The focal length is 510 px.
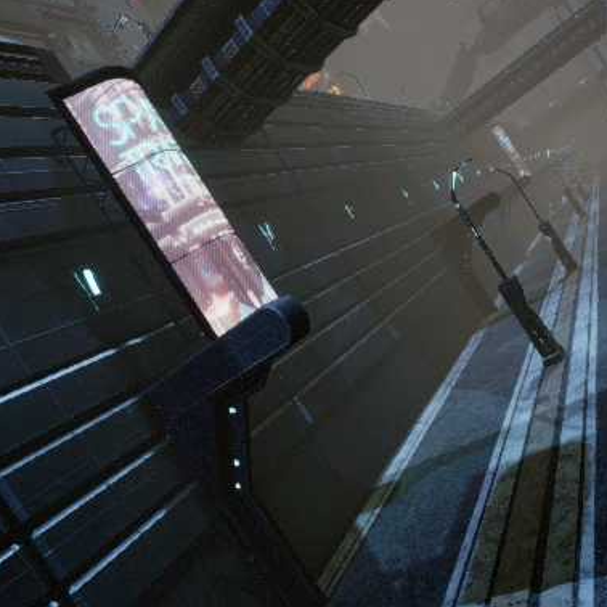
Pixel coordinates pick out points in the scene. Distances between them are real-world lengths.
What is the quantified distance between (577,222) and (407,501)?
106ft

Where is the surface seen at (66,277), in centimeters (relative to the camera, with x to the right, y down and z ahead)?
(-431, -49, 1002)

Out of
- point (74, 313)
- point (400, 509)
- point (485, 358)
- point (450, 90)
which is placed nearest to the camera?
point (74, 313)

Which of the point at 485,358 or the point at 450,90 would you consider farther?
the point at 450,90

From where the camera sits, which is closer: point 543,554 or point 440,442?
point 543,554

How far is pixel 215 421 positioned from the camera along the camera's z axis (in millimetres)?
8842

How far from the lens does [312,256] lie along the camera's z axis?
16.3 meters

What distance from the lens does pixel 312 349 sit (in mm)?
13668

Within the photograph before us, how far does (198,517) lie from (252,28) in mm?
10544

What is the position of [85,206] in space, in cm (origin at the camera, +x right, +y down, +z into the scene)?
(-430, -196, 1084)

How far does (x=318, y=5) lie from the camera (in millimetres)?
11674

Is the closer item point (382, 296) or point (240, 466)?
point (240, 466)

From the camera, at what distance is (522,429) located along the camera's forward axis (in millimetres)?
10565

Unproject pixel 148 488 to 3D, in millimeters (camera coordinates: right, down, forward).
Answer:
(-2512, 3069, 8838)

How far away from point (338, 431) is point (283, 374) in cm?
218

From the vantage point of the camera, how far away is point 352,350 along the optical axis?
1495 cm

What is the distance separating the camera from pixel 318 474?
39.1 feet

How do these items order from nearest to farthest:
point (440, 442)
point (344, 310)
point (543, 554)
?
point (543, 554) → point (440, 442) → point (344, 310)

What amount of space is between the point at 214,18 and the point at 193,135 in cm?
303

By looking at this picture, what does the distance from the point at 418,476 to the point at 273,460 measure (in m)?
3.49

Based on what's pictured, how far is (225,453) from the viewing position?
9146 millimetres

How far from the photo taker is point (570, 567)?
6127mm

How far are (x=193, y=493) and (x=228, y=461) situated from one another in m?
0.86
